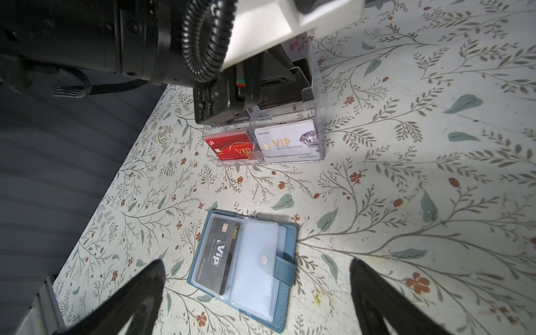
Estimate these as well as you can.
**Please identify whether the slate-blue card holder at (286, 255) or the white VIP card at (287, 138) is farther from the gripper's fingertips.**
The white VIP card

**Euclidean distance to the gripper's fingertips: which is smaller, that of the red card at (232, 145) or that of the black credit card at (217, 255)? Name the object.**
The black credit card

